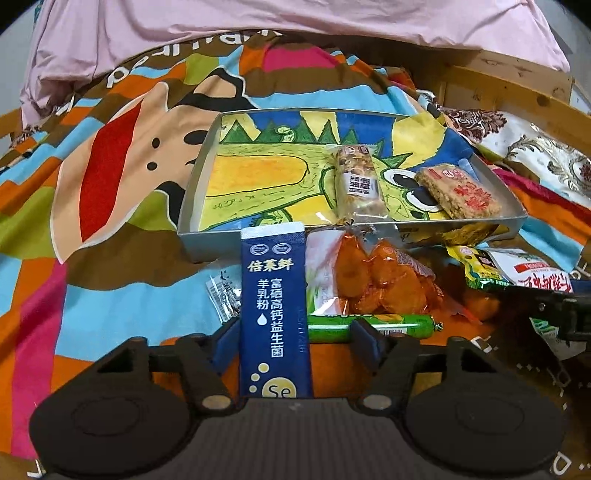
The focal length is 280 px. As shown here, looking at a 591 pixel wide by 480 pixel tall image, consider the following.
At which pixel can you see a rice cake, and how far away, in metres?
[458, 192], 0.258 metres

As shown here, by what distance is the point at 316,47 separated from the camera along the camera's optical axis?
456 mm

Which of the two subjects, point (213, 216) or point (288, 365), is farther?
point (213, 216)

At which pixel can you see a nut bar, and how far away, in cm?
(359, 185), 24.1 cm

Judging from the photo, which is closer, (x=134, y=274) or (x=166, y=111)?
(x=134, y=274)

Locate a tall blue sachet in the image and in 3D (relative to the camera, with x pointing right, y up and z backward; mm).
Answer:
(275, 307), at (-13, -29, -152)

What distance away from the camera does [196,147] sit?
33.5 centimetres

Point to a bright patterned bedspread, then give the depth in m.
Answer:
(110, 259), 0.187 m

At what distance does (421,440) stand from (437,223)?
0.631 ft

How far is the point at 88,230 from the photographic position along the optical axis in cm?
21.7

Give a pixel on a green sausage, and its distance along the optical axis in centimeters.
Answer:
(388, 324), 16.5 centimeters

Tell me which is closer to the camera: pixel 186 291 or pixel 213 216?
pixel 186 291

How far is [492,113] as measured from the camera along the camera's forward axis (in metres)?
0.376

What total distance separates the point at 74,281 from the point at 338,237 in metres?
0.200

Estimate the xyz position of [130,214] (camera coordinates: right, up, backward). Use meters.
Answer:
(-0.152, 0.038, -0.214)

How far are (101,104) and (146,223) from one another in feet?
0.869

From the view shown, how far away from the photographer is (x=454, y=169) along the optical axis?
294 mm

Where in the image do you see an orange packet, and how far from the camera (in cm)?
(376, 280), 17.8 cm

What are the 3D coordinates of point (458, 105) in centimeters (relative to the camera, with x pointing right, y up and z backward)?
(42.1, 39.6, -54.6)

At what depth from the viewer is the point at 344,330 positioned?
0.165 meters

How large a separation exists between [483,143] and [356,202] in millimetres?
357

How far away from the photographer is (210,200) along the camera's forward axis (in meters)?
0.274

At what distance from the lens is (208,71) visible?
14.79 inches
